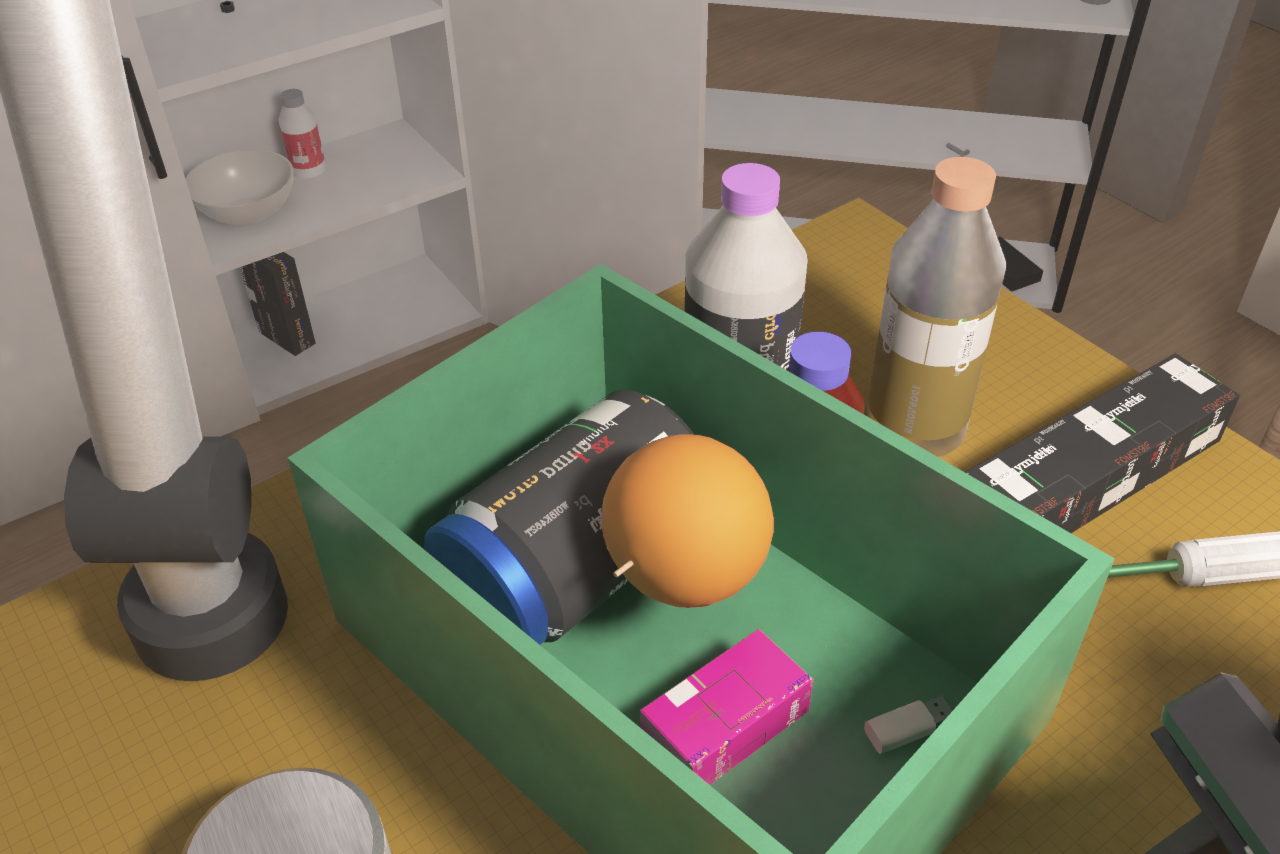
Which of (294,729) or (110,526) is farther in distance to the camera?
(294,729)

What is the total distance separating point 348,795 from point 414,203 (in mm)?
1292

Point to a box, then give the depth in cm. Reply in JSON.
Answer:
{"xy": [729, 707], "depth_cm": 56.0}

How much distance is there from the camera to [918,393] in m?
0.683

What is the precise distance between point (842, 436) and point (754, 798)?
171 mm

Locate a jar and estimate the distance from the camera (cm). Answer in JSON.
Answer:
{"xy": [550, 518], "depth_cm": 57.5}

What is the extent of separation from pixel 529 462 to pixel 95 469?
0.196m

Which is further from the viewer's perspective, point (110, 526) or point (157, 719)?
point (157, 719)

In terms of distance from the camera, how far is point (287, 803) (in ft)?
1.718

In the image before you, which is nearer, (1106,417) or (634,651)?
(634,651)

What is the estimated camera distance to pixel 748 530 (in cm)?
53.4

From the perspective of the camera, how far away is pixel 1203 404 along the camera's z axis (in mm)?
692

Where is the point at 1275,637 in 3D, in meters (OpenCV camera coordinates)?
(0.322, 0.107, 0.622)

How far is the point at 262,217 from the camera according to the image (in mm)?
1635

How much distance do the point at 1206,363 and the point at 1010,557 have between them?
147.4cm

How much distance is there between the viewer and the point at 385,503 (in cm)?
60.8

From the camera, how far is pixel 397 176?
5.712ft

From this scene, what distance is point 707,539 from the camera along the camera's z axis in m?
0.526

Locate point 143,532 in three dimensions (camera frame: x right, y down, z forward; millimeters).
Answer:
(-221, 47, 546)
